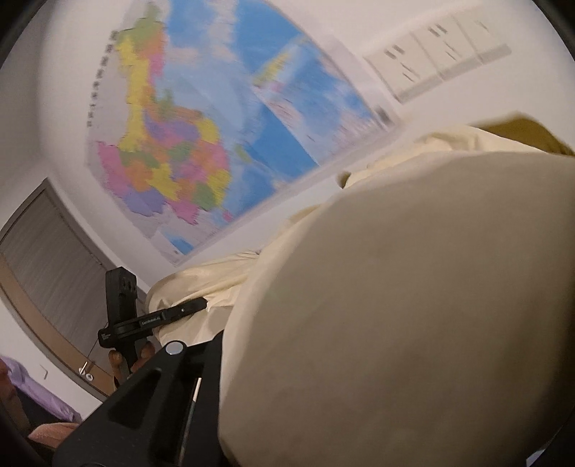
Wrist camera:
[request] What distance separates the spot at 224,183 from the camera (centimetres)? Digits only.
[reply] 47.4
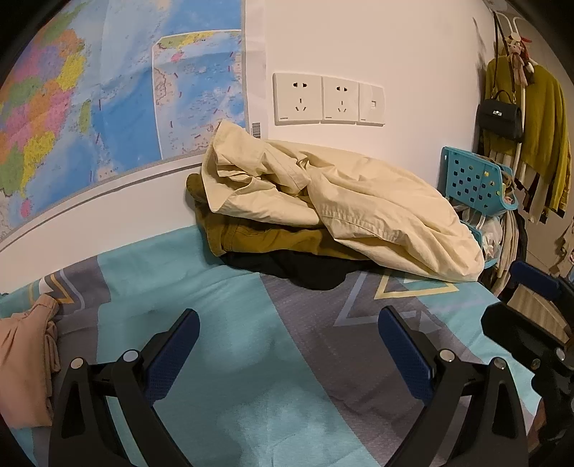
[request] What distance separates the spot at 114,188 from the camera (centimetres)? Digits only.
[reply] 24.0
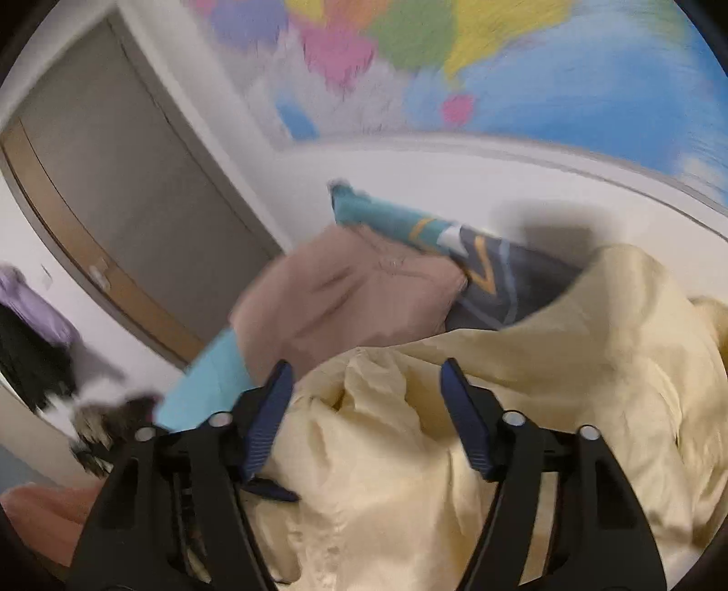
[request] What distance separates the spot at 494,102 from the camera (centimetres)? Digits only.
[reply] 16.5
